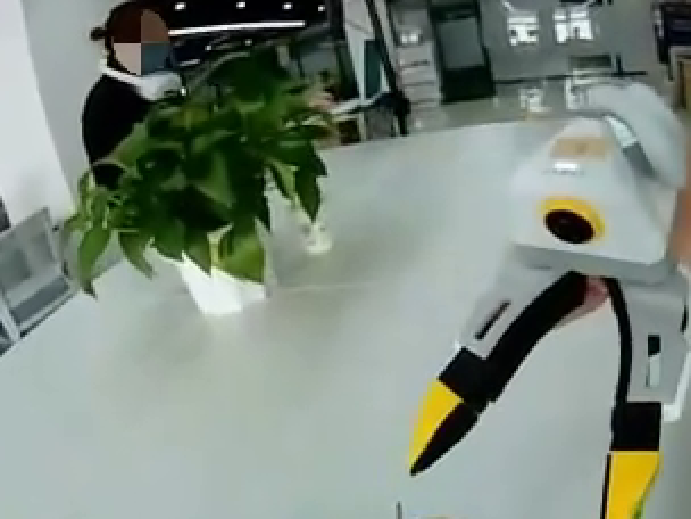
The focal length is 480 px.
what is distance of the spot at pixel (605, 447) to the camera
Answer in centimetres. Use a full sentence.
The estimated depth of the spot at pixel (605, 447) from the camera is 29.2 centimeters.
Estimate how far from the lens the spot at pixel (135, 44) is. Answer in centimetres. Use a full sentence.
The z-distance from the camera to the spot at pixel (135, 44) is 129.5 centimeters.
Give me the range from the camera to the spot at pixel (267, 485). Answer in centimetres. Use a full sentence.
The spot at pixel (267, 485) is at a depth of 35.2 centimeters.
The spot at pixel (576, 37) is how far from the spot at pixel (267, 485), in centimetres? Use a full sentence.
Measured in 3D, the distance from the spot at pixel (267, 485) to the spot at pixel (576, 37) is 609.4 centimeters.
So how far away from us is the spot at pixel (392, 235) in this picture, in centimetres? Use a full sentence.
Relative to the camera, the spot at pixel (392, 235) sits at a depth of 78.8 centimeters.
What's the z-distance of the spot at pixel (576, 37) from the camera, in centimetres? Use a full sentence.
Along the camera's viewing axis, the spot at pixel (576, 37) is 490.6 centimeters out.
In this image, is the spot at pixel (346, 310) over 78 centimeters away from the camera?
No
